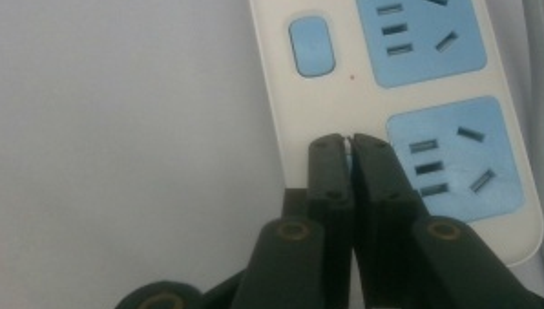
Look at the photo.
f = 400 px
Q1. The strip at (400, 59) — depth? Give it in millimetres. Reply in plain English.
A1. From the viewpoint of this photo, the strip at (400, 59) is 112 millimetres away.

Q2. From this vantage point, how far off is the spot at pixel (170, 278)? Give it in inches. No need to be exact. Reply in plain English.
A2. Measured from the camera, the spot at pixel (170, 278) is 6 inches away.

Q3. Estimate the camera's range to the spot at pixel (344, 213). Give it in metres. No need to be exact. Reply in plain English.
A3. The depth of the spot at pixel (344, 213) is 0.07 metres.

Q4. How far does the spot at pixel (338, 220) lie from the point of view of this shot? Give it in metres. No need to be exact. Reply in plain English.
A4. From the viewpoint of this photo, the spot at pixel (338, 220) is 0.07 metres away.

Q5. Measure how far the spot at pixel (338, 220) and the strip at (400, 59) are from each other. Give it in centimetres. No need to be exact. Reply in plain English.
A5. The Euclidean distance from the spot at pixel (338, 220) to the strip at (400, 59) measures 6 centimetres.

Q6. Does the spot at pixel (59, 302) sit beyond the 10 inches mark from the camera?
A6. Nope

